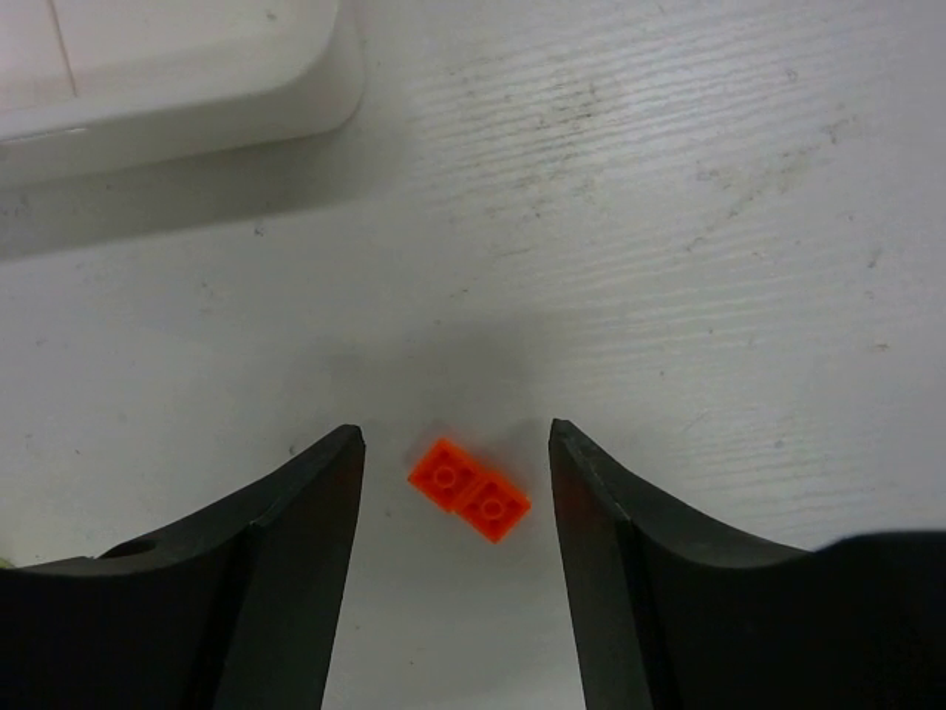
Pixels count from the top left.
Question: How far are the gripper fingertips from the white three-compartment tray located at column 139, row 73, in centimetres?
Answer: 12.7cm.

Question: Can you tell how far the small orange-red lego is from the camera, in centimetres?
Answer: 16.7cm.

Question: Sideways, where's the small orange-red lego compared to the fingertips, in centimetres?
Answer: Right: 0.4cm.

